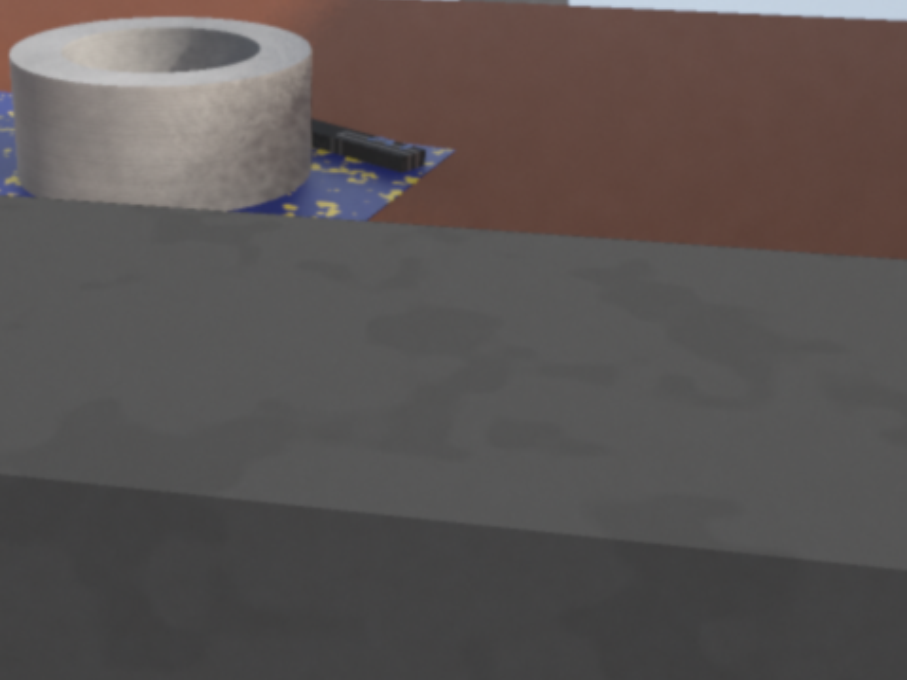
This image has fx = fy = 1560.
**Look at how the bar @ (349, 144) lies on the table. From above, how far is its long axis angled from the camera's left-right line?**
40°.

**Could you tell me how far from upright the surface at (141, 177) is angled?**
0°.

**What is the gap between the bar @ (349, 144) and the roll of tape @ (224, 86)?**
0.5 centimetres.

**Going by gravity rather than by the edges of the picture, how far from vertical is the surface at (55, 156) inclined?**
0°.

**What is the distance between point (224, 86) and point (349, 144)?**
9.0 centimetres.

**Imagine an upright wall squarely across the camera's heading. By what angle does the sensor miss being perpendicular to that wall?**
66°.

